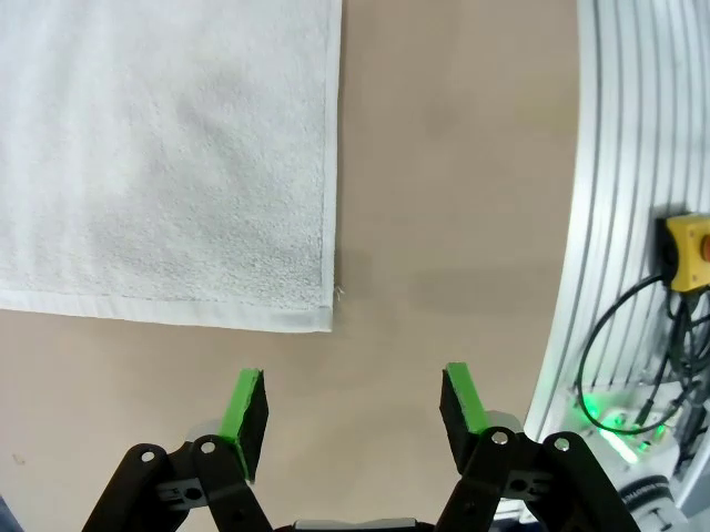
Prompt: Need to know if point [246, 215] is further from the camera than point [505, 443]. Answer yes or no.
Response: yes

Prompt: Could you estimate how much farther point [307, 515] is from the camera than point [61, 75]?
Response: 10.6 cm

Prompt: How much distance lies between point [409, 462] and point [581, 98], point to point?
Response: 37.6 cm

